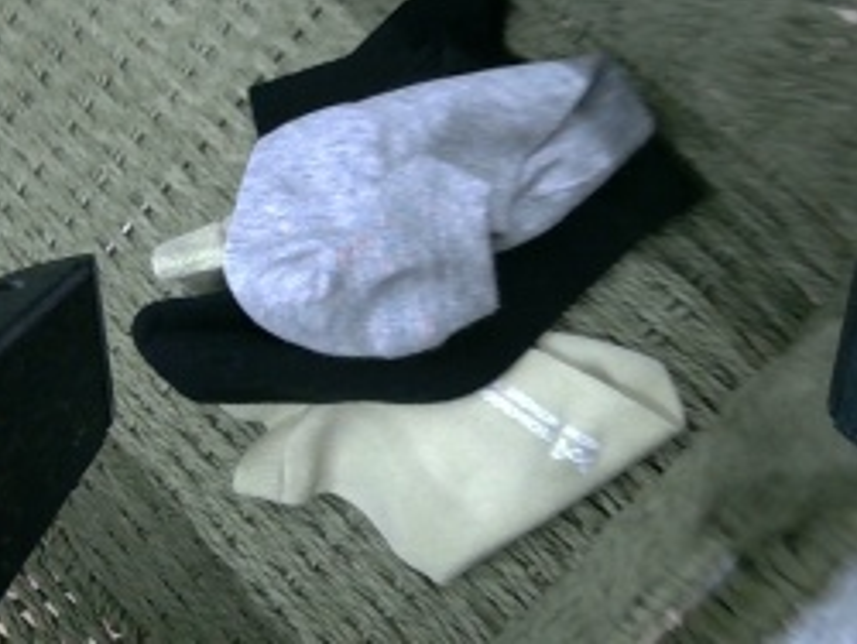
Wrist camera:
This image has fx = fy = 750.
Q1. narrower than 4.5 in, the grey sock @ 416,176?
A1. Yes.

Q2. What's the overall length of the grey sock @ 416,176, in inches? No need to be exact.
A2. 4 in.

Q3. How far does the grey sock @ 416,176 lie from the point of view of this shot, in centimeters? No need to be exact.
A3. 18 cm.

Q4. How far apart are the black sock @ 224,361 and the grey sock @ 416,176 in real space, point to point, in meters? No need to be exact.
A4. 0.07 m.

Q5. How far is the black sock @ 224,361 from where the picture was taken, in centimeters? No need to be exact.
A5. 20 cm.

